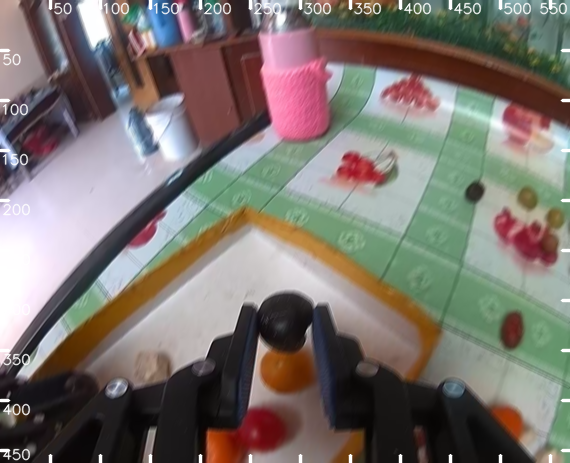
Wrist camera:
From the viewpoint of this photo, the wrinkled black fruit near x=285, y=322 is 0.11 m away.
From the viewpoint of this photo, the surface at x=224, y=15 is 1.10 m away.
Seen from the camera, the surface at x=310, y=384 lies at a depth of 0.17 m.
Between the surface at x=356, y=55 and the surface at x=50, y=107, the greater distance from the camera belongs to the surface at x=50, y=107.
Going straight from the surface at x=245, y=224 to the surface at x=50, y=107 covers 3.54 m.
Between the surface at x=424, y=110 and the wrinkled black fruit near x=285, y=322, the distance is 0.39 m.
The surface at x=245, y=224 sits 0.25 m from the camera.
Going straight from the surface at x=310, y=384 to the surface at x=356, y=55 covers 1.15 m.
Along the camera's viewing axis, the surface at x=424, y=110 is 0.36 m out.
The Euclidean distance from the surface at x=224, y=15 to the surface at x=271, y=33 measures 1.23 m.
